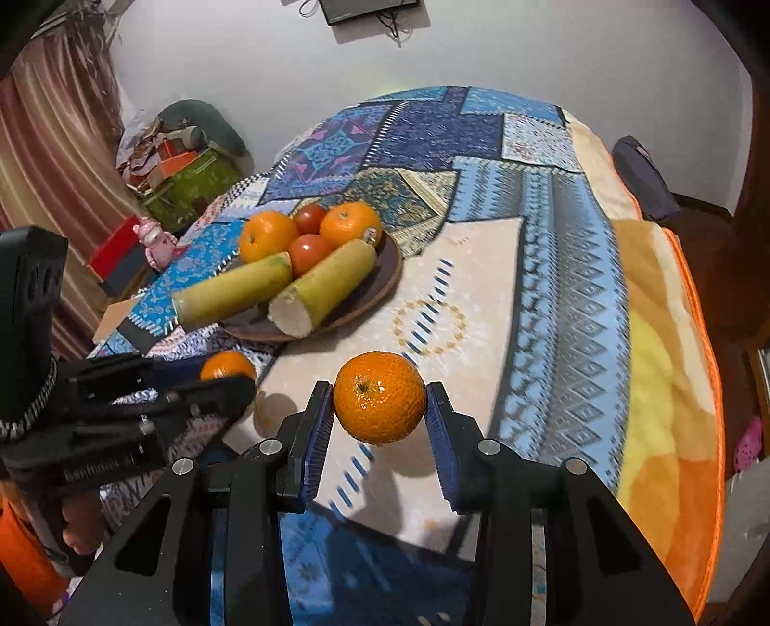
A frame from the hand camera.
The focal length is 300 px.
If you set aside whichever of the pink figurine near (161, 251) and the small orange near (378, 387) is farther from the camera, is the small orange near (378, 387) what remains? yes
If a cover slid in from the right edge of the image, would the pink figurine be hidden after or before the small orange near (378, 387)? after
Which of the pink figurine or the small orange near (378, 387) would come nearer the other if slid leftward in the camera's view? the small orange
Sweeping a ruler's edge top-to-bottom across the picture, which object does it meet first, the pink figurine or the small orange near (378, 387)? the pink figurine
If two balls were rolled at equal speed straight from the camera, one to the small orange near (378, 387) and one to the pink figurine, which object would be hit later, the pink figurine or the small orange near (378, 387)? the pink figurine
